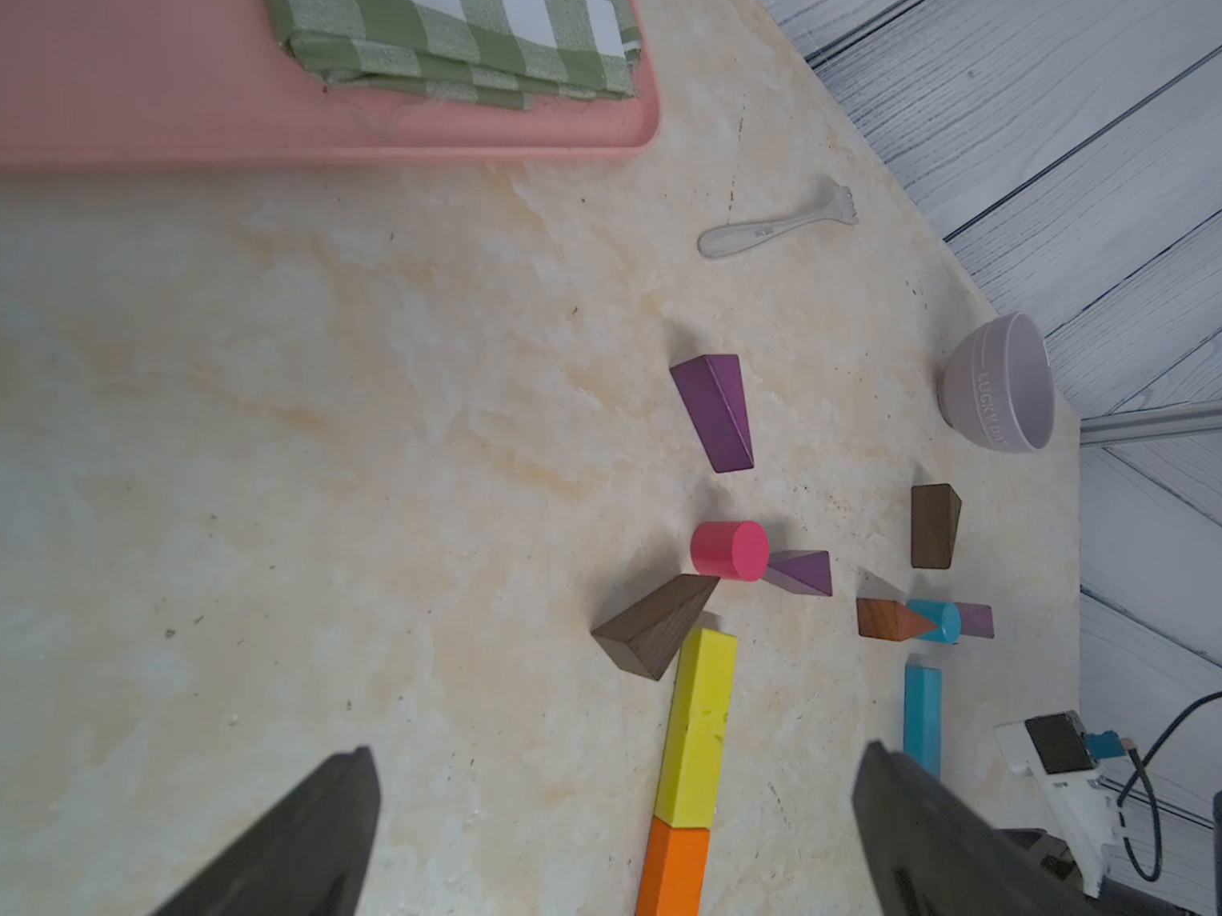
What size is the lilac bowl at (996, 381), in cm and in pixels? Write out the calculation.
Real size ≈ 10.2 cm
Opposite edges: (984, 324), (1006, 452)
Size in pixels = √((1006 - 984)² + (452 - 324)²) = 130 px
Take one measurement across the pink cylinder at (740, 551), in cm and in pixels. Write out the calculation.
Real size ≈ 4.1 cm
Opposite edges: (691, 551), (769, 551)
Size in pixels = 769 - 691 = 78 px
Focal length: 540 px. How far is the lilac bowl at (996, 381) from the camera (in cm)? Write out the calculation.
Distance = focal length × real size / size in pixels = 540 × 10.2 / 130 = 42.4 cm
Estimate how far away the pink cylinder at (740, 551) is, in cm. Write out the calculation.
Distance = focal length × real size / size in pixels = 540 × 4.1 / 78 = 28.4 cm
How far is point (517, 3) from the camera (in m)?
0.242
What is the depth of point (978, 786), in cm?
47.3
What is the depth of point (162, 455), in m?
0.169
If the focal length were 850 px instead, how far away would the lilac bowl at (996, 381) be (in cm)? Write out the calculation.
Distance = focal length × real size / size in pixels = 850 × 10.2 / 130 = 66.7 cm
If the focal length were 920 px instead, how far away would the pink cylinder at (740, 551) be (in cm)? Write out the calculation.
Distance = focal length × real size / size in pixels = 920 × 4.1 / 78 = 48.4 cm
